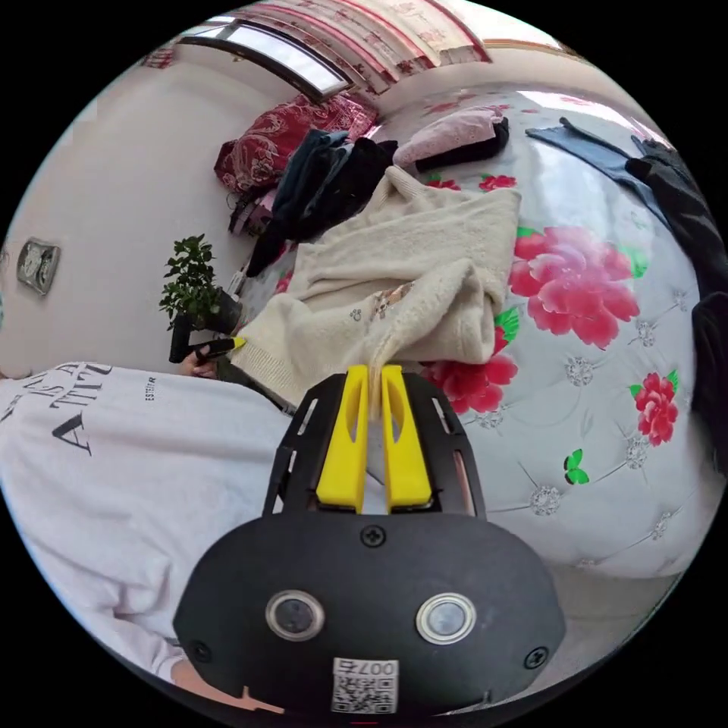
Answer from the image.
Depth comparison between the spot at (x=319, y=417) and the spot at (x=233, y=223): which is farther?

spot at (x=233, y=223)

Can you measure the spot at (x=497, y=505) to the spot at (x=332, y=286), in cm? Just the number.

47.5

When you look at this picture and think about how far things are from the camera, which would you say is nearer, the spot at (x=299, y=269) or the spot at (x=230, y=218)?

spot at (x=299, y=269)

Work out how far the spot at (x=520, y=462) is from the camera's viewpoint. (in cm) Just the number.

17.9

Measure the spot at (x=319, y=417) to the spot at (x=233, y=223), straight line. (in cm) Just the number.

143.7

Estimate how far the spot at (x=520, y=462) lies from the spot at (x=230, y=218) in the physical scene. (in cm) Just the number.

155.3

